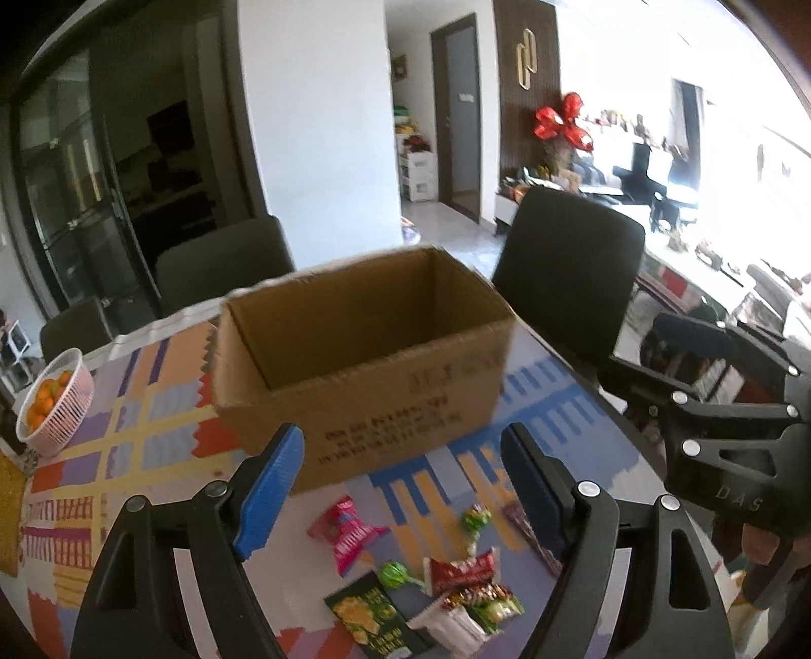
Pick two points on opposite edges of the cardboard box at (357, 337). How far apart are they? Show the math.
True size ≈ 20.4 cm
Edge pixels: (335, 265), (396, 462)
Apparent size = √((396 − 335)² + (462 − 265)²) = 206 px
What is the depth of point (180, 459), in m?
0.302
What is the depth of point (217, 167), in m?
1.106
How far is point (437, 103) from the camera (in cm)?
260.9
